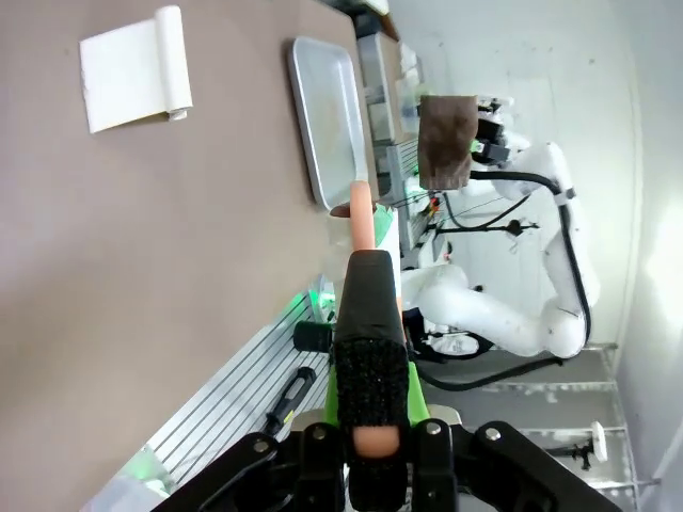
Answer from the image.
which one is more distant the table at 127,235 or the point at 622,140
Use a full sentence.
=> Depth comparison of the table at 127,235 and the point at 622,140: the farther is the point at 622,140.
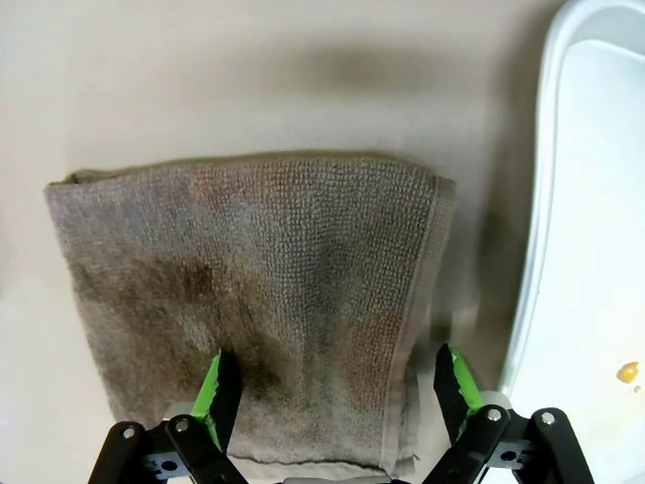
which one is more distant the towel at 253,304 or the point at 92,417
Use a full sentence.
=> Depth comparison of the towel at 253,304 and the point at 92,417: the farther is the point at 92,417.
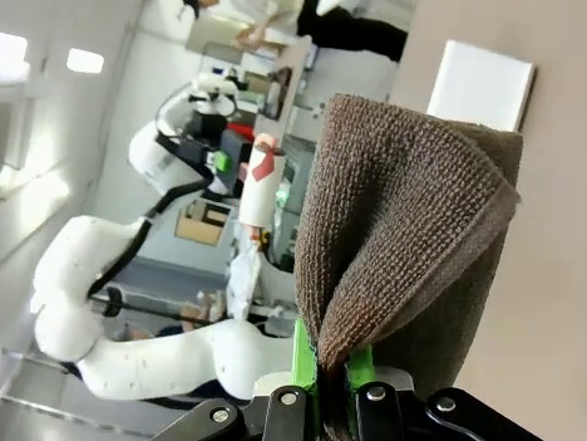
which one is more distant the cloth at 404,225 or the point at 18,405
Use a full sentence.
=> Depth comparison of the cloth at 404,225 and the point at 18,405: the farther is the point at 18,405.
